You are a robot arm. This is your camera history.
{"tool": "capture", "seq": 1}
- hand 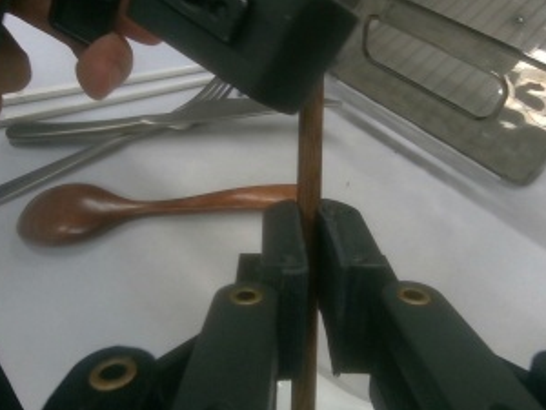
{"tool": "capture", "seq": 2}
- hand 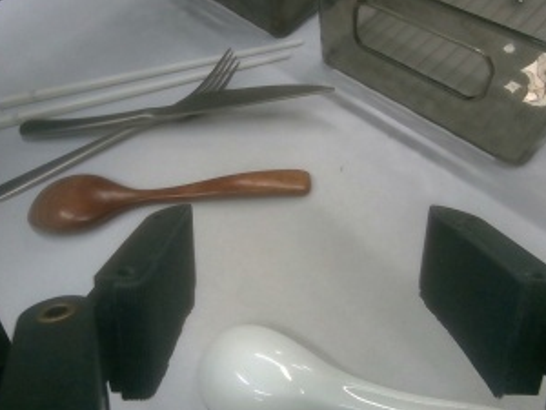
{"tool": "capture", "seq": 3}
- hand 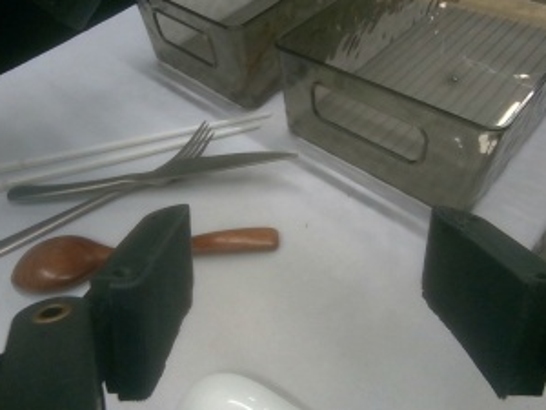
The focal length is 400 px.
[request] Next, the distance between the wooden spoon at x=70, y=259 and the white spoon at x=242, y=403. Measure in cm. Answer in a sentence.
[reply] The distance separating the wooden spoon at x=70, y=259 and the white spoon at x=242, y=403 is roughly 14.5 cm.
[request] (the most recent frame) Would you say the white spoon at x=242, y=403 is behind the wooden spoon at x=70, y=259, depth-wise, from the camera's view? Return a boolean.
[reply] False
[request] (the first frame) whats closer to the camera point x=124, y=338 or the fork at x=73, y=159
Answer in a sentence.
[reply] Of point x=124, y=338 and the fork at x=73, y=159, the shallower in depth is point x=124, y=338.
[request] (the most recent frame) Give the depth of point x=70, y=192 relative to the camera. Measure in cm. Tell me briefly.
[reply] Point x=70, y=192 is at a depth of 30.0 cm.
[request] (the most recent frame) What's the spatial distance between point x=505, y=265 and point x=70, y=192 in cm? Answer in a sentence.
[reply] Measured in 3D, the distance from point x=505, y=265 to point x=70, y=192 is 30.2 cm.
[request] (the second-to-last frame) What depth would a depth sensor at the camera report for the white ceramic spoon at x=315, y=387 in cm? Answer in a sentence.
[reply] Seen from the camera, the white ceramic spoon at x=315, y=387 lies at a depth of 17.2 cm.
